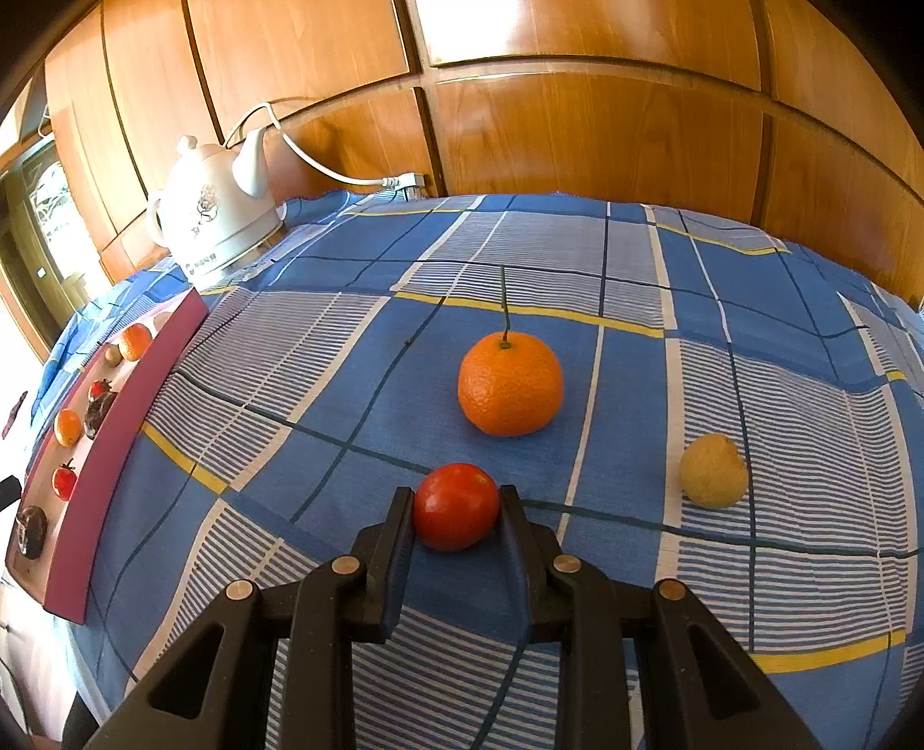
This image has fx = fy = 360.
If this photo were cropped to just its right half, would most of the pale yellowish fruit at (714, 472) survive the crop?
Yes
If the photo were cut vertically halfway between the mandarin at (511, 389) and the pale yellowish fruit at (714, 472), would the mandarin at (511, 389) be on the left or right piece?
Left
